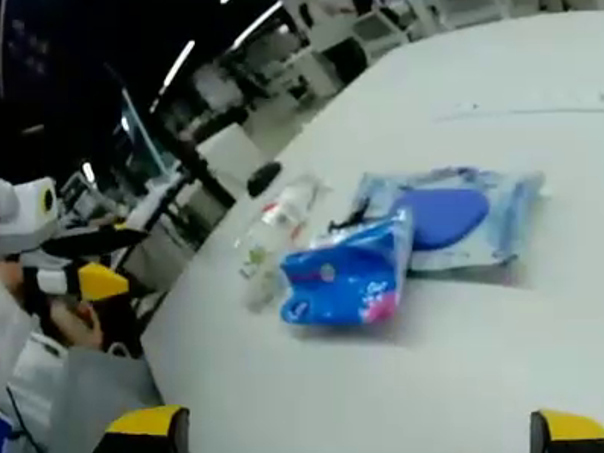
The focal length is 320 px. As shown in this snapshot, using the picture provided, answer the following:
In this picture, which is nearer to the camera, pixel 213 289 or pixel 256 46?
pixel 213 289

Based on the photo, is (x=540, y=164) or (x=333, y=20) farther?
(x=333, y=20)

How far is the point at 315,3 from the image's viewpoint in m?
2.68

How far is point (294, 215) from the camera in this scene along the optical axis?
1.478 ft

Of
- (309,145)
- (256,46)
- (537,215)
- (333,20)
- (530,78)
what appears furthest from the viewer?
(256,46)

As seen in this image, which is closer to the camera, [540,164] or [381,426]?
[381,426]

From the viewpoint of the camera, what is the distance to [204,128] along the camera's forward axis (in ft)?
15.33

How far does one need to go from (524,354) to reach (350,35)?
321.8 centimetres

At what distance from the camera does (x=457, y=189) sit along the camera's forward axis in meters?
0.29

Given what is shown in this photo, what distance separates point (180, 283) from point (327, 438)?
52.7cm

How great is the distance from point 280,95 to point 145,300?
3.83m

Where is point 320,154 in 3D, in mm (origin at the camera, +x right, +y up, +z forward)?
(34, 145, 635)

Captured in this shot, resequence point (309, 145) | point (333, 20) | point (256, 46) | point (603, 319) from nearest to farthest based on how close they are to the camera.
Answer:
point (603, 319) → point (309, 145) → point (333, 20) → point (256, 46)

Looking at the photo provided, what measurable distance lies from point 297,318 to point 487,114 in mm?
367

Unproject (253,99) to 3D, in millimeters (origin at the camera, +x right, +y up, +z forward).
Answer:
(-797, 1967, 4697)

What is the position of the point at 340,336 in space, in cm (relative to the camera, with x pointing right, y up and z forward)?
(3.3, -10.0, 28.0)

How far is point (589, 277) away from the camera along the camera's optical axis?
158 mm

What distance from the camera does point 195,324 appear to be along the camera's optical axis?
1.583ft

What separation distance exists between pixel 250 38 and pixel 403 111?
4.66 meters

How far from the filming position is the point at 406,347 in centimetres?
22.7

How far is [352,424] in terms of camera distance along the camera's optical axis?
0.21 meters

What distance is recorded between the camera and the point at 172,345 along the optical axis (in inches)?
19.32

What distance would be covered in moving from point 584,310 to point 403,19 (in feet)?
9.91
